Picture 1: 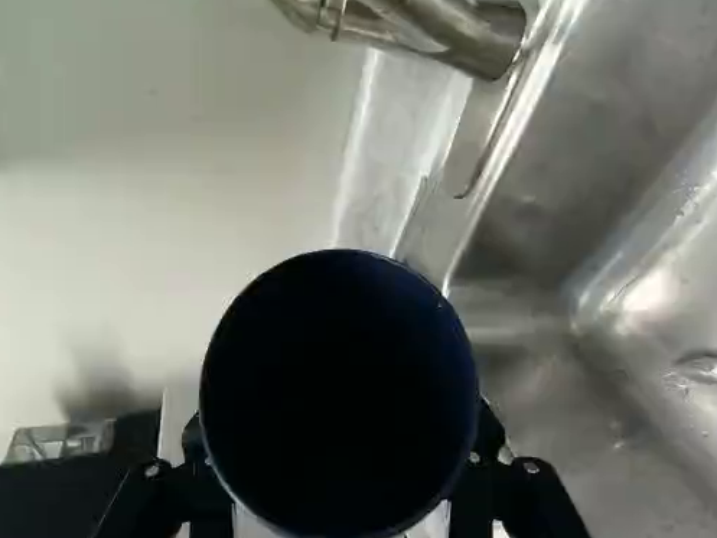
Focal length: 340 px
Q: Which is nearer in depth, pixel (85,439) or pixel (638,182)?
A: Pixel (638,182).
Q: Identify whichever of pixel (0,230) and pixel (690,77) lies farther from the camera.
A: Pixel (0,230).
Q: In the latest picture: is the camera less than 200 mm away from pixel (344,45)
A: No.
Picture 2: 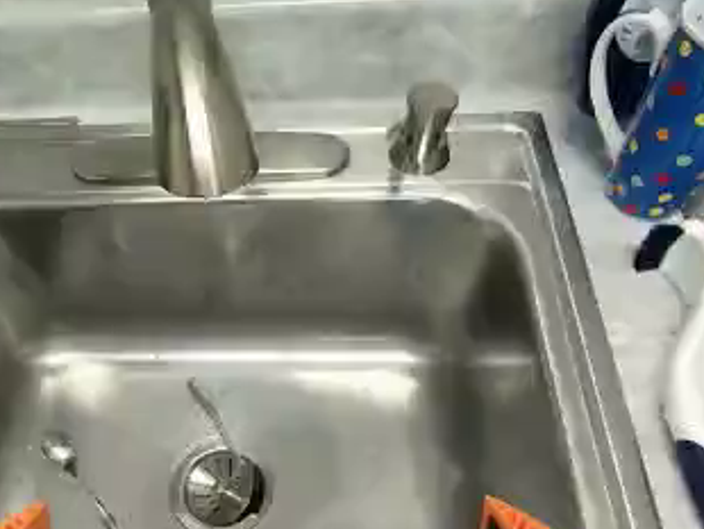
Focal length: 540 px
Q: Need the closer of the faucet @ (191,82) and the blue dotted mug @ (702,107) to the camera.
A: The faucet.
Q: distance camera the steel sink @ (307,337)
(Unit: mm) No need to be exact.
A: 625 mm.
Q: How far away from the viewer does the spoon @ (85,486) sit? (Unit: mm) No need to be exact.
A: 519 mm.
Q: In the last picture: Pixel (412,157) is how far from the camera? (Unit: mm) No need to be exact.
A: 526 mm.
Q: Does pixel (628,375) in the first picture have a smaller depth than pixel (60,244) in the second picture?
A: Yes.
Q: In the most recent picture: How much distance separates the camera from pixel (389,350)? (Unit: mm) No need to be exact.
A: 630 mm.
